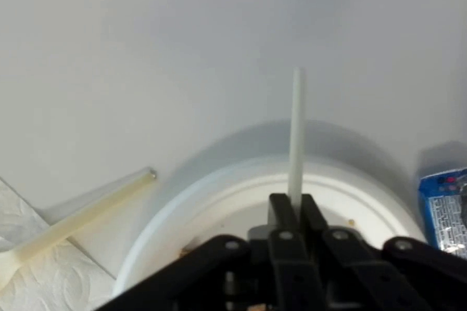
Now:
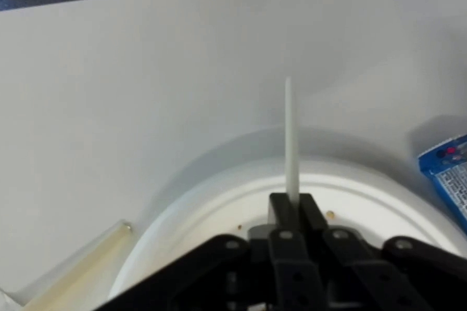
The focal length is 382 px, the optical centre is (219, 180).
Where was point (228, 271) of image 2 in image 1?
on the gripper
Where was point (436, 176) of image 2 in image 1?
[428, 199]
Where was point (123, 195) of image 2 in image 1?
[154, 144]
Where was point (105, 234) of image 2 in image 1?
[131, 177]
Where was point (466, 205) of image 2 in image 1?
[442, 230]
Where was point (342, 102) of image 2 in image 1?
[376, 105]
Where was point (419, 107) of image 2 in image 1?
[440, 129]
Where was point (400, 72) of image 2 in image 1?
[438, 89]
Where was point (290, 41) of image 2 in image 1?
[350, 27]
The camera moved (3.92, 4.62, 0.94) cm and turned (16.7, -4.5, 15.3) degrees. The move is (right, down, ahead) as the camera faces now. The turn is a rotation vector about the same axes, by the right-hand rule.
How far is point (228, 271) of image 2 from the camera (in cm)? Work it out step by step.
In image 1: it moves with the camera, so can't triangulate
Depth by eye ≈ 11.2 cm
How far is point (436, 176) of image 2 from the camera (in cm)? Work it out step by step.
In image 1: (428, 199)
Lens distortion: small
Corrected for the turn = (428, 199) rotated by (-16.7, 4.5, -15.3) degrees = (490, 251)
Parallax in y = 251 - 176 = 75 px
Pixels from centre = 251 - 180 = 71 px
Depth = (focal length × move down - pixels from centre × move ahead) / parallax = (382 × 4.62 - 71 × 0.94) / 75 = (1764.84 - 66.74) / 75 = 1698.1 / 75 = 22.6 cm
